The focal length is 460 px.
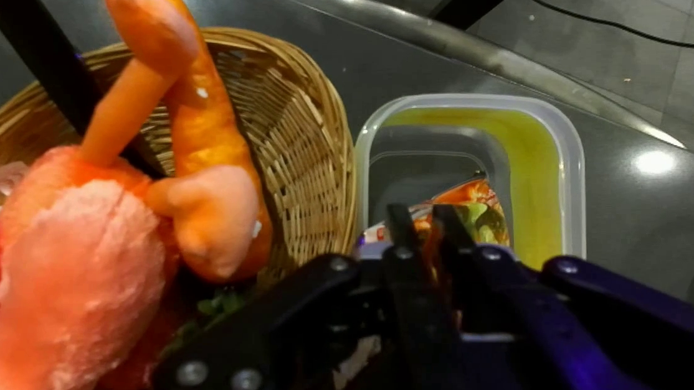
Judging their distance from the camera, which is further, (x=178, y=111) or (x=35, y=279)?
(x=178, y=111)

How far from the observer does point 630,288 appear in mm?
112

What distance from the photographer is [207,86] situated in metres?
0.182

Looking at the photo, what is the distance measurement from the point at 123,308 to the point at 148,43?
0.094 metres

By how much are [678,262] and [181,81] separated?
33.6 centimetres

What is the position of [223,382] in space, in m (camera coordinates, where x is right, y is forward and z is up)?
(-0.022, 0.082, -0.034)

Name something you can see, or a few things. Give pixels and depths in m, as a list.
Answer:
- pink plush bird (80, 257): 0.157 m
- shiny food packet (486, 217): 0.241 m
- orange carrot (202, 124): 0.181 m
- wicker basket (311, 164): 0.228 m

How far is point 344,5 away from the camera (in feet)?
1.032

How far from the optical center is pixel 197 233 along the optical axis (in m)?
0.133

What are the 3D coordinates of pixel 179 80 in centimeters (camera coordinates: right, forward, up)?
(-6.5, 17.7, 4.5)

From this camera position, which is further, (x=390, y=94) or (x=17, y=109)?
(x=390, y=94)

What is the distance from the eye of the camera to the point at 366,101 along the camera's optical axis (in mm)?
280

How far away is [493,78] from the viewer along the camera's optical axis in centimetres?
29.5

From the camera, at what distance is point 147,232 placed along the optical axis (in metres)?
0.175

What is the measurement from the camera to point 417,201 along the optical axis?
28.4 cm

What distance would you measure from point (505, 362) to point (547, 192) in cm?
17.5

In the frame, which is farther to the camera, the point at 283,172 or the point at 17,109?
the point at 283,172

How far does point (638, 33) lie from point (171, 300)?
1.547m
